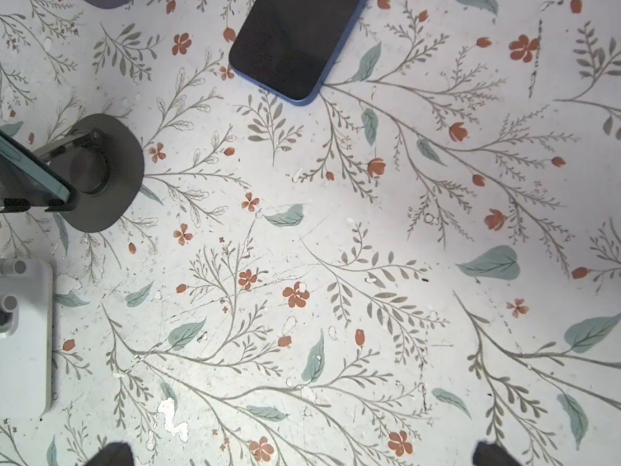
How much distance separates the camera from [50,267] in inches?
11.15

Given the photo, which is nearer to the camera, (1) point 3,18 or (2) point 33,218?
(2) point 33,218

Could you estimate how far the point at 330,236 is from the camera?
0.246 meters

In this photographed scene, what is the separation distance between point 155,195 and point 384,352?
0.192 m

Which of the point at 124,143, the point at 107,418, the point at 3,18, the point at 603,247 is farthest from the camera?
the point at 3,18

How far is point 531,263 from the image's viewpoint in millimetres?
220

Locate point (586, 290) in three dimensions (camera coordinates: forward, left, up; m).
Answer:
(0.213, -0.155, -0.031)

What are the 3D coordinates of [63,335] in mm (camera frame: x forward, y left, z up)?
(279, 188, -73)

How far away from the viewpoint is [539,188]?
8.86 inches

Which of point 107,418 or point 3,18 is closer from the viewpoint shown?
point 107,418

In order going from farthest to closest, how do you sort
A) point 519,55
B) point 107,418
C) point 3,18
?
point 3,18
point 107,418
point 519,55

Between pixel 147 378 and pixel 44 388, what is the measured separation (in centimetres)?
8.0

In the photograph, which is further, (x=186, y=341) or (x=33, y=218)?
(x=33, y=218)

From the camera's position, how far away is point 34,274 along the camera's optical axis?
10.94 inches

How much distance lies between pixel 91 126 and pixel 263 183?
5.93 inches

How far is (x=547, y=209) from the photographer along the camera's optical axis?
0.222m

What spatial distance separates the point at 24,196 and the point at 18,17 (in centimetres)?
18.6

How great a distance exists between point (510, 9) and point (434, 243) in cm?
14.4

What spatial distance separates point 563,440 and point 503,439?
0.031 meters

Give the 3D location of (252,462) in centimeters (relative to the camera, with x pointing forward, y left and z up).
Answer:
(23.8, 3.8, -14.0)

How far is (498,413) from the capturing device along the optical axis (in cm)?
21.4

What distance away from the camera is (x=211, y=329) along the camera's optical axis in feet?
0.837

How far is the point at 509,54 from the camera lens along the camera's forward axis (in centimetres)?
23.8
